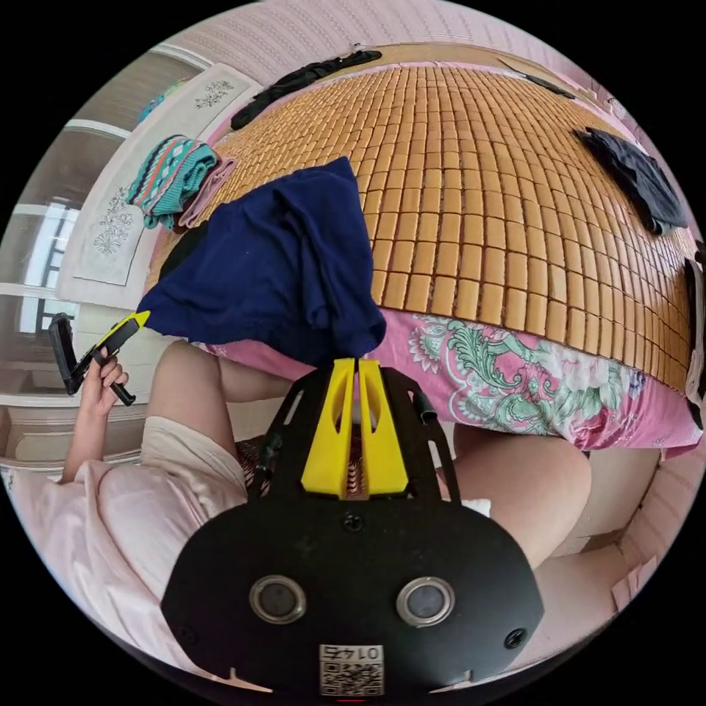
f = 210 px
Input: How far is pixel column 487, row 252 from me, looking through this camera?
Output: approximately 6.4 in
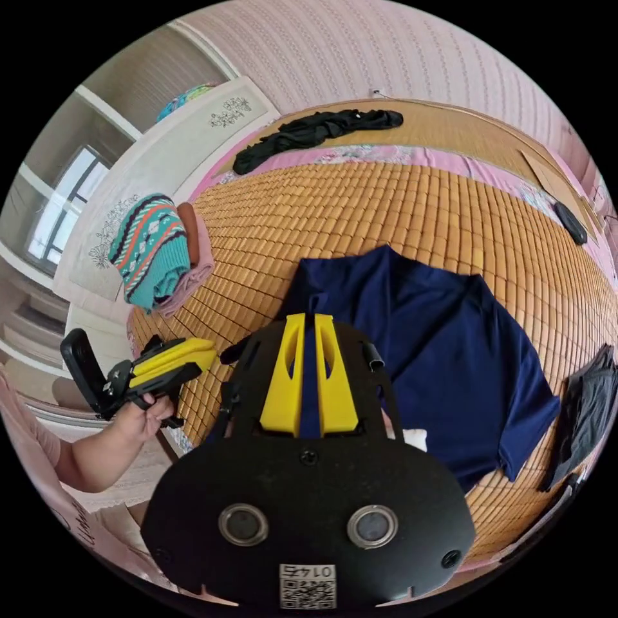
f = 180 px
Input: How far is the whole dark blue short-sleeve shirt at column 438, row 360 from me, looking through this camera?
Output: approximately 7.9 in
